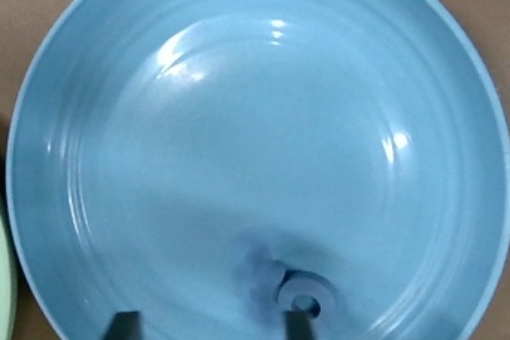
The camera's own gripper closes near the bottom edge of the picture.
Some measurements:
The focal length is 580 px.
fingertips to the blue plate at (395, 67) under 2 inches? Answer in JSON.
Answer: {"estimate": false}
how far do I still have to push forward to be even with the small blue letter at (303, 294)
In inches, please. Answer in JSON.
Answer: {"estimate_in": 2.5}
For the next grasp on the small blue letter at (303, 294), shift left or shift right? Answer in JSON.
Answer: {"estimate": "right"}
